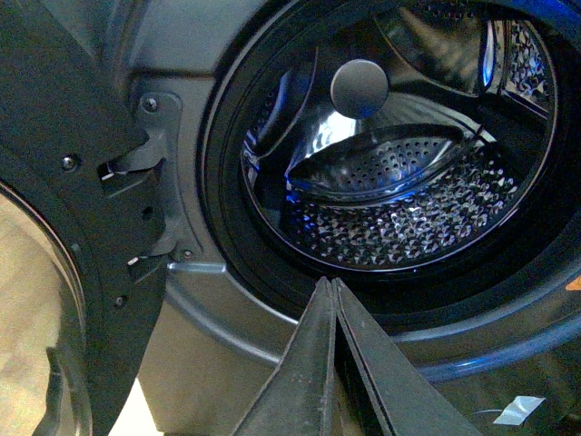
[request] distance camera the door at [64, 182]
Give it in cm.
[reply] 19.1
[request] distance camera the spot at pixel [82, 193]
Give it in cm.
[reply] 20.4
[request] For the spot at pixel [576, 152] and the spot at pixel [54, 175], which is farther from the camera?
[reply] spot at pixel [576, 152]
